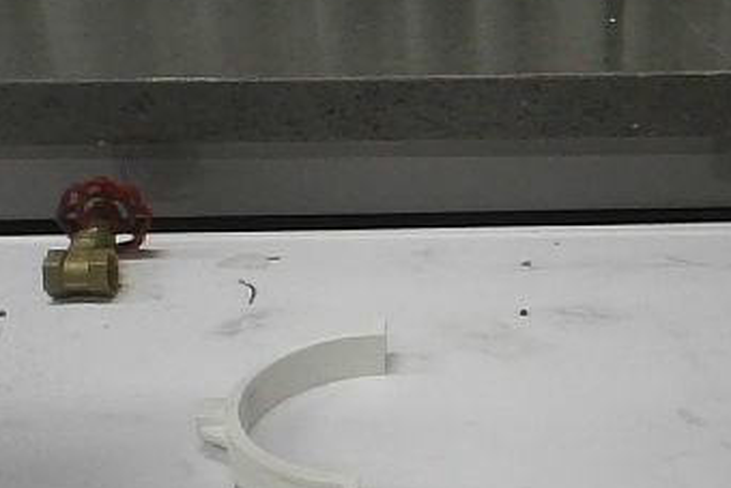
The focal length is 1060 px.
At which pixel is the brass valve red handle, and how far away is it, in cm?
(102, 216), 59.8 cm
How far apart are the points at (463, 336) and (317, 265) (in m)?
0.126
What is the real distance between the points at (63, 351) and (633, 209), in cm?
34.7
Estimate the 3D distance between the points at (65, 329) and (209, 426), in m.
0.155
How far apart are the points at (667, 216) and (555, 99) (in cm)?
10.7
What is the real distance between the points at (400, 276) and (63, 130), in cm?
22.2
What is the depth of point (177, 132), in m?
0.625
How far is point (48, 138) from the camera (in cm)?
63.0
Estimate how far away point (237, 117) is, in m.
0.624
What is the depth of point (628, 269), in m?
0.597
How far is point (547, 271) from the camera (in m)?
0.600
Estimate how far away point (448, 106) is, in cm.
62.3
